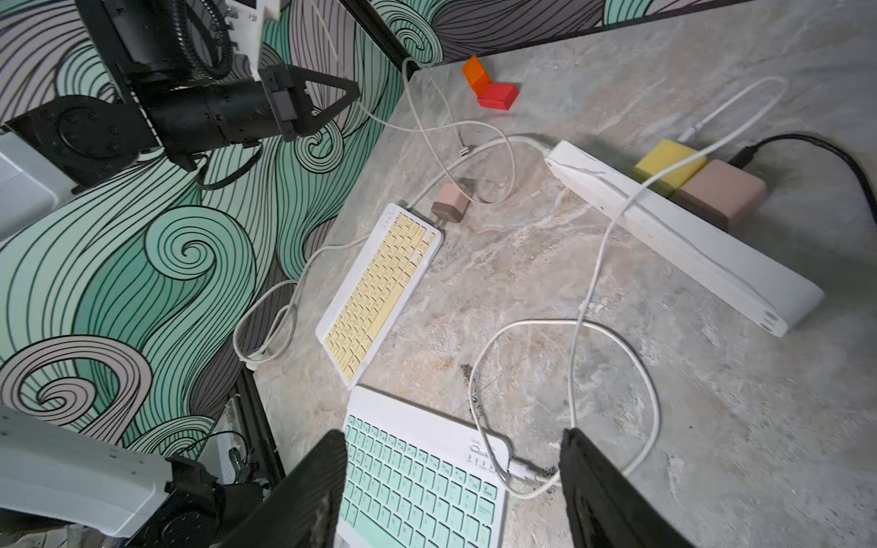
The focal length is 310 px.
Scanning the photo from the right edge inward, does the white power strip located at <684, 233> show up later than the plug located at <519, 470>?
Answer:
no
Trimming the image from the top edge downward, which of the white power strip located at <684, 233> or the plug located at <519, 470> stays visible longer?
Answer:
the plug
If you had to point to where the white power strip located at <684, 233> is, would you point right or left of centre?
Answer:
right
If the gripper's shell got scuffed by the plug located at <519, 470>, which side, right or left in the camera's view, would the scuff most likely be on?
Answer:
right
